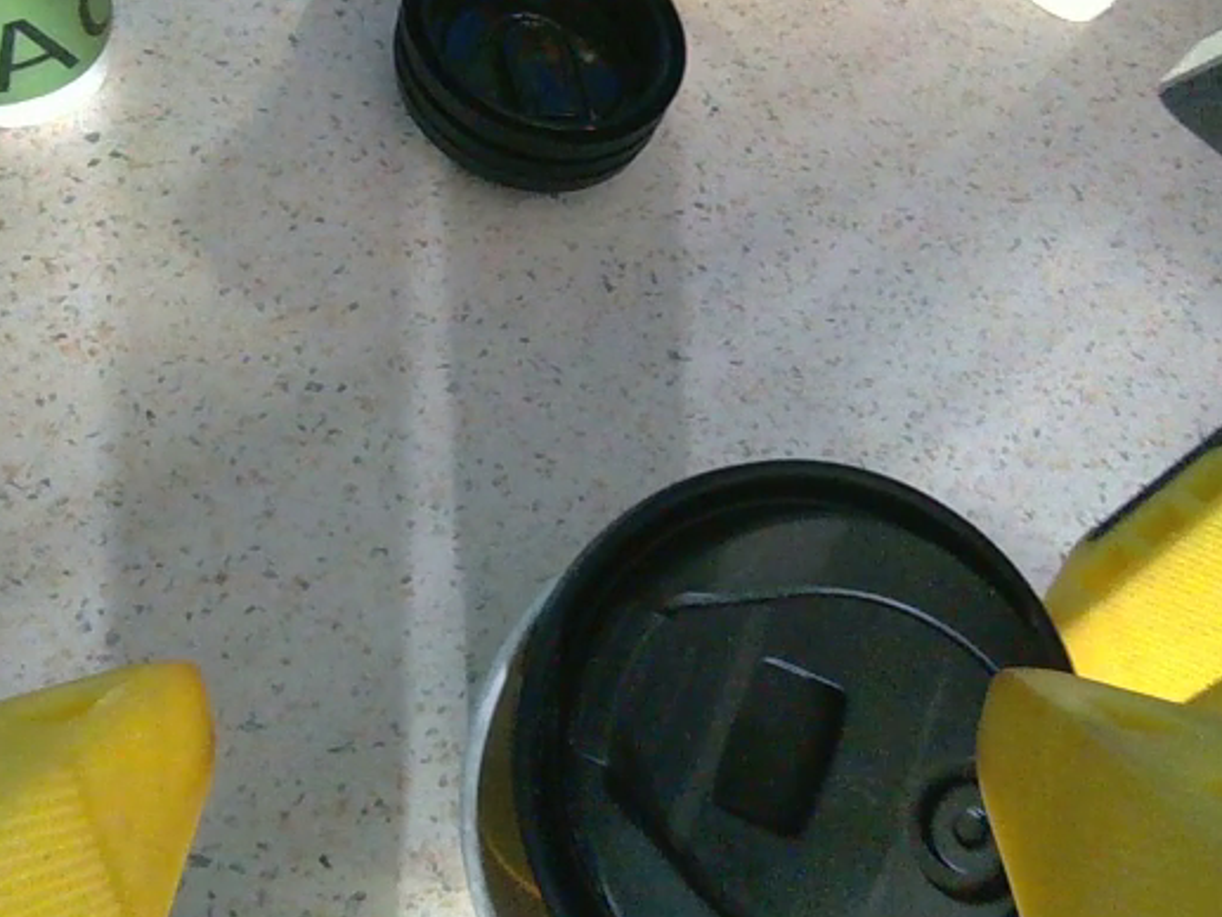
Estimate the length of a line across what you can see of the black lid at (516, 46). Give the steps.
True size ≈ 8.7 cm
Opposite edges: (399, 27), (681, 74)
Apparent size = √((681 - 399)² + (74 - 27)²) = 286 px
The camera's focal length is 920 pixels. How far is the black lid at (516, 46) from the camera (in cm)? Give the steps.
Depth = focal length · true size / apparent size = 920 · 8.7 / 286 = 28.0 cm
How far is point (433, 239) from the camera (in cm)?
29.3
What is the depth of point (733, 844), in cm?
12.2
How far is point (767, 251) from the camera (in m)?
0.319
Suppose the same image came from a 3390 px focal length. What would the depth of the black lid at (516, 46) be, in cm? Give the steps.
Depth = focal length · true size / apparent size = 3390 · 8.7 / 286 = 103.1 cm
